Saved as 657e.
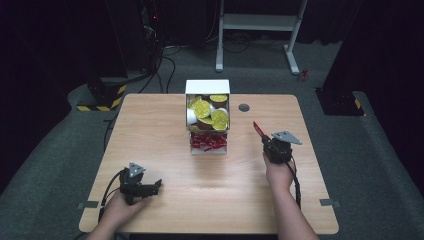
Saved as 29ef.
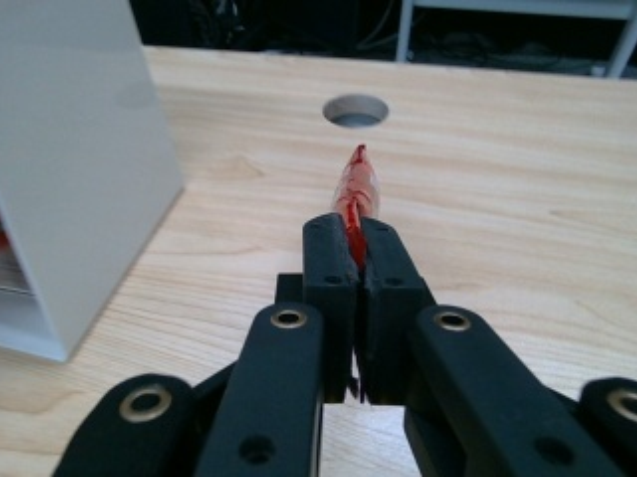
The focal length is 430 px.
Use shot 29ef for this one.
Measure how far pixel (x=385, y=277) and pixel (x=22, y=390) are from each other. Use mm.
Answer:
~182 mm
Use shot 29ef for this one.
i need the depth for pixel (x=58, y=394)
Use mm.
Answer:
~180 mm
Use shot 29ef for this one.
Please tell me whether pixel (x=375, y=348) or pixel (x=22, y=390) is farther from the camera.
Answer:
Pixel (x=22, y=390)
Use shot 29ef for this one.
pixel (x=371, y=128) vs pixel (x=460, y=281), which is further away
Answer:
Pixel (x=371, y=128)
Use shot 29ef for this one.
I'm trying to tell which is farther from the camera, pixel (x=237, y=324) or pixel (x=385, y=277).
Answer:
Pixel (x=237, y=324)
